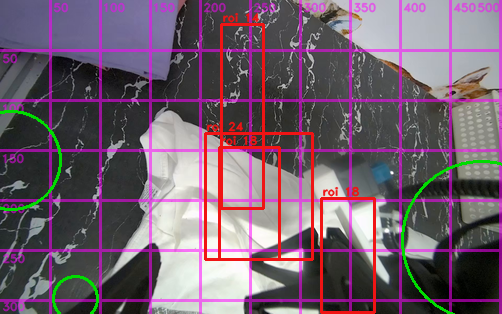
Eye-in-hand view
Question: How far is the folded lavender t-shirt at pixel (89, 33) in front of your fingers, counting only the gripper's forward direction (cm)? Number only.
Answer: 18.9

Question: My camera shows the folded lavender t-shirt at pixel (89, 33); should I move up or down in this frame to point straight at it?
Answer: up

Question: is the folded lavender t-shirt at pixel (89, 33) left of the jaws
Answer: yes

